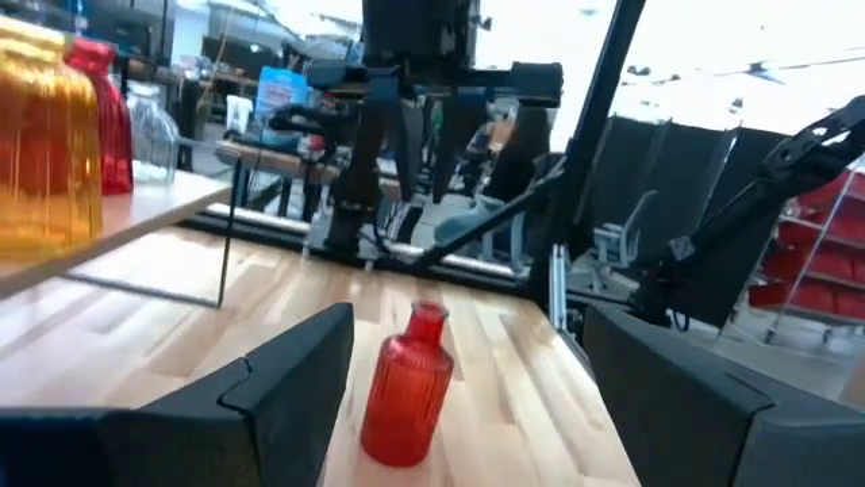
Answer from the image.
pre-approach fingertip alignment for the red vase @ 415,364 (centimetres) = 2.5 left / 13.7 down
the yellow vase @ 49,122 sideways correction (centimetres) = 19.5 left
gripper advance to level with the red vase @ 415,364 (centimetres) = 17.9
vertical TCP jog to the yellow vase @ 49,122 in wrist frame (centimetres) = 4.1 up
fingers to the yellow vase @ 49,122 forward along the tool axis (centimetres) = 11.8
